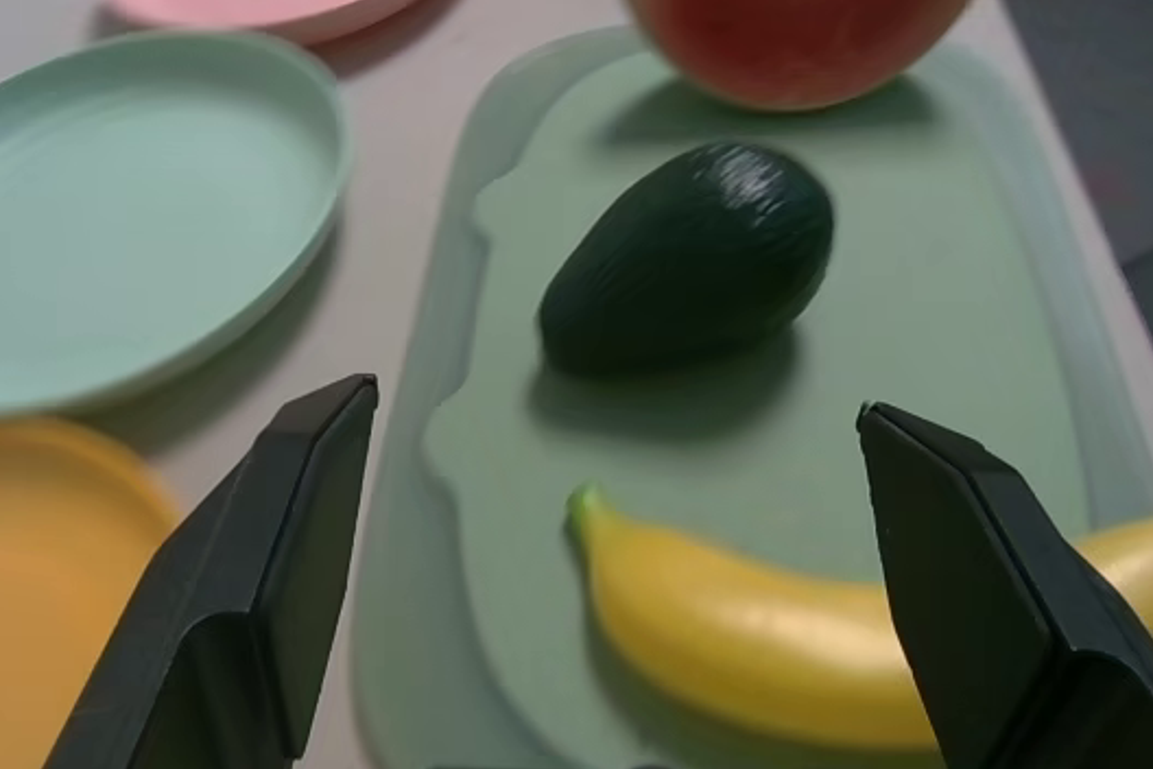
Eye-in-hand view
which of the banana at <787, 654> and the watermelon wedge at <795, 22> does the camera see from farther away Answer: the watermelon wedge
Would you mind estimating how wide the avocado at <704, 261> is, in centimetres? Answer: 5.5 centimeters
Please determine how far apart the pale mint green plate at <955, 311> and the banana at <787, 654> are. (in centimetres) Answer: 14.0 centimeters
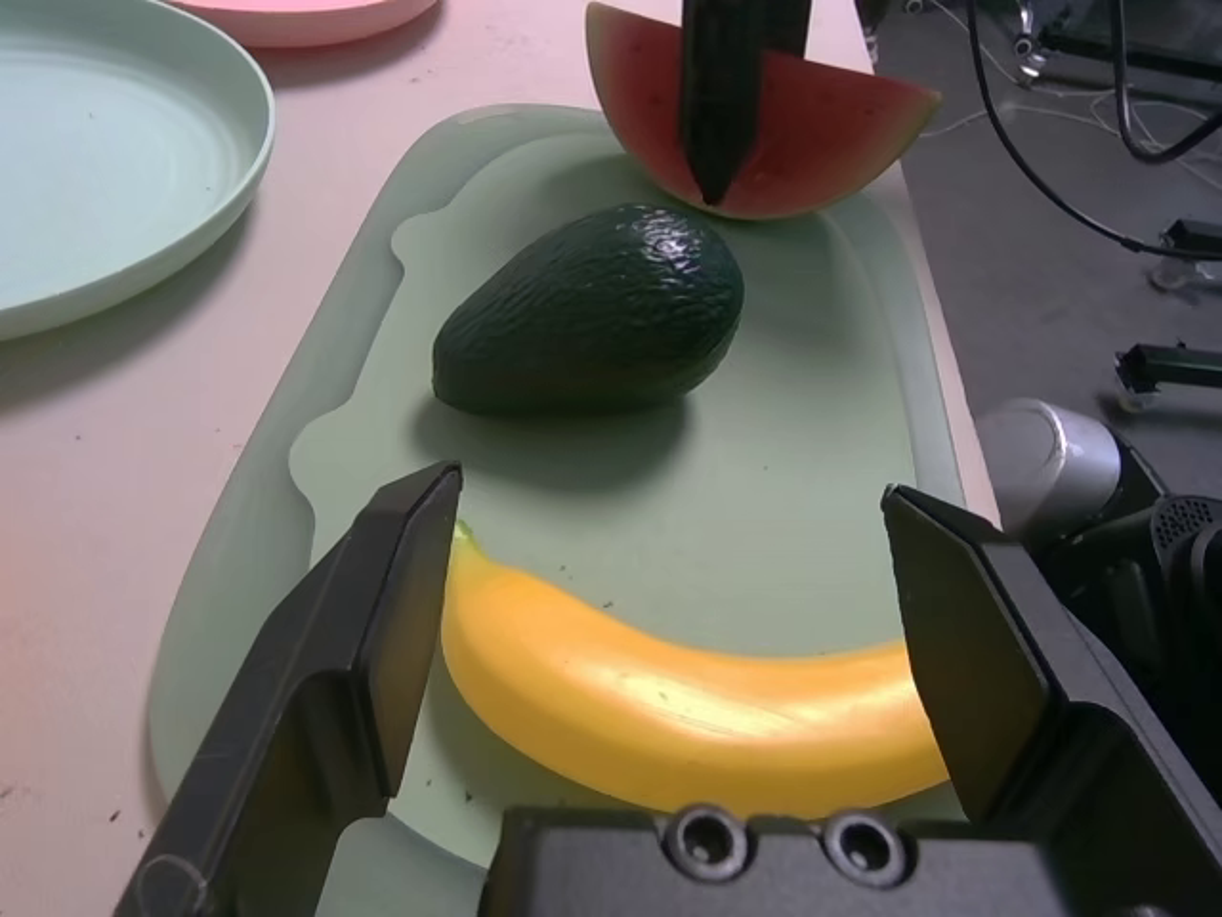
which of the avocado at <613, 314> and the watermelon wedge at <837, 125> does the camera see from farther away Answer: the watermelon wedge
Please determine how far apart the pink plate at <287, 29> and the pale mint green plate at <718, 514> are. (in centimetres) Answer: 28.6 centimeters
